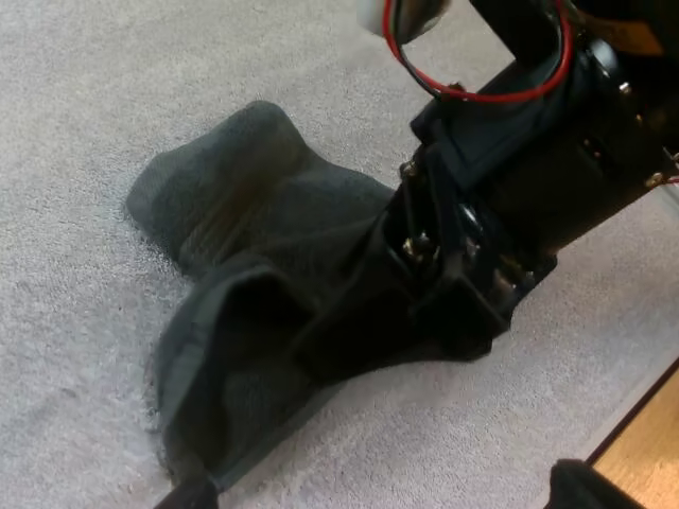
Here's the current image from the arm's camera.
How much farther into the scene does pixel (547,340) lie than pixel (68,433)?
around 11.3 centimeters
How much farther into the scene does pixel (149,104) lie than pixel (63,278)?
around 7.0 centimeters
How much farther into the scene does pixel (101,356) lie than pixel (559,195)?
around 14.8 centimeters
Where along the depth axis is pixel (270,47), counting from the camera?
around 48.1 centimeters
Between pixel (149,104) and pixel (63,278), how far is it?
around 13.5 centimeters
